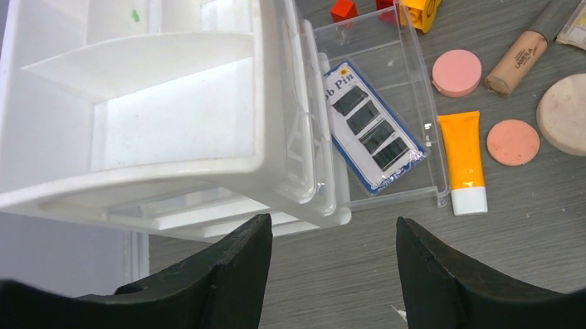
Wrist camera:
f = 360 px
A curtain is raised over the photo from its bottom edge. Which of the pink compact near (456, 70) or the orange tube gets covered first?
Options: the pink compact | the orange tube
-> the orange tube
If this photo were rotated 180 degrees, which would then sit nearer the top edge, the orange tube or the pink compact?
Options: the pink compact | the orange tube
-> the orange tube
